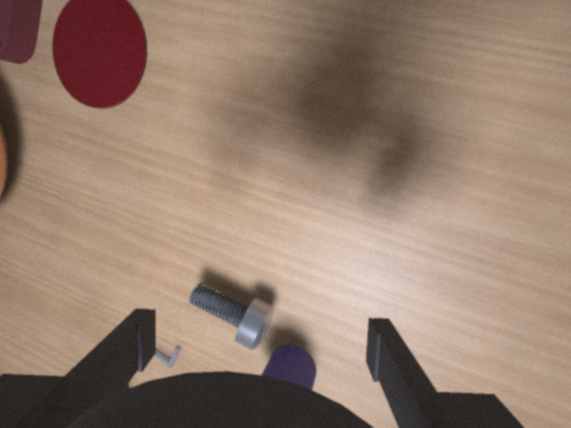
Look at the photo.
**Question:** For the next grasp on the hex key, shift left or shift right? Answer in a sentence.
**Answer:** To grasp the hex key, the jaws have to slide left.

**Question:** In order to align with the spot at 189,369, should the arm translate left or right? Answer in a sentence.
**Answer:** To grasp the spot at 189,369, the jaws have to slide left.

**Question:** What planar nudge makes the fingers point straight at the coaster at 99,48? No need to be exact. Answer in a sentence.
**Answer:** For the TCP to aim directly at the coaster, the required in-plane correction is 15 cm left and 18 cm up.

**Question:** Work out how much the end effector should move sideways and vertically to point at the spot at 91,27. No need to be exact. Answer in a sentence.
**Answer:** Centering the claw on the spot at 91,27 means moving it 16 cm left and 20 cm up.

